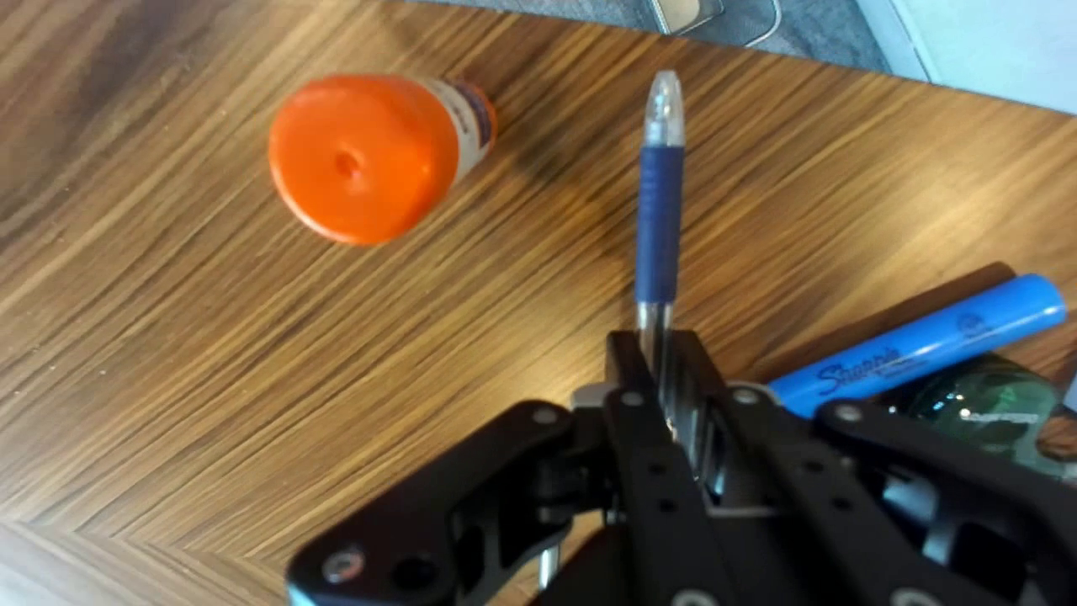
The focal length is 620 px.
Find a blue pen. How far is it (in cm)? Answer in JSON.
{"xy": [658, 222], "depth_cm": 16.0}
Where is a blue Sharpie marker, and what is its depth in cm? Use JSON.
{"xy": [917, 346], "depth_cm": 20.0}
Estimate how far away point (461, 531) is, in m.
0.095
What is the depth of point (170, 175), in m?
0.201
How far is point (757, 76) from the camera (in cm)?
18.6
